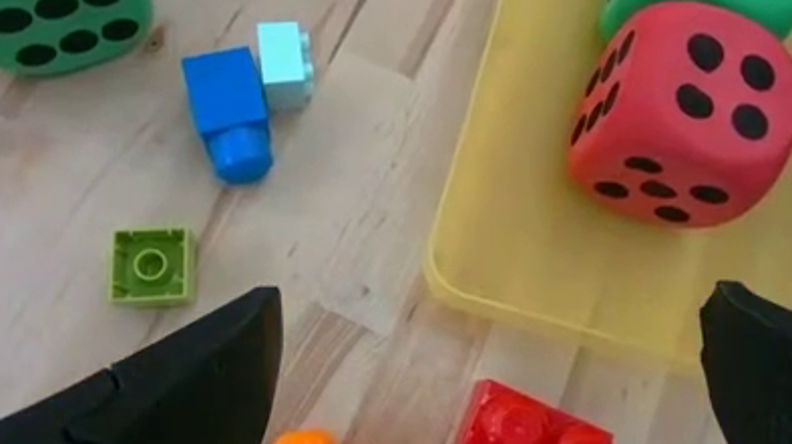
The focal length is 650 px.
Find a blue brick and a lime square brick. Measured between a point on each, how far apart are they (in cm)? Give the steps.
Blue brick: at (224, 81), depth ≈ 29.9 cm
Lime square brick: at (151, 270), depth ≈ 28.4 cm
Difference in the image plane ≈ 8.9 cm
Depth difference = 29.9 − 28.4 = 1.5 cm
Straight-line distance = √(difference in the image plane² + depth difference²) = √(8.9² + 1.5²) = 9.0 cm
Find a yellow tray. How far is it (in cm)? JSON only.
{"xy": [539, 262], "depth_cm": 33.1}
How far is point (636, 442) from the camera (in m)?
0.312
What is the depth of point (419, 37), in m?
0.359
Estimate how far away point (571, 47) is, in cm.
37.2
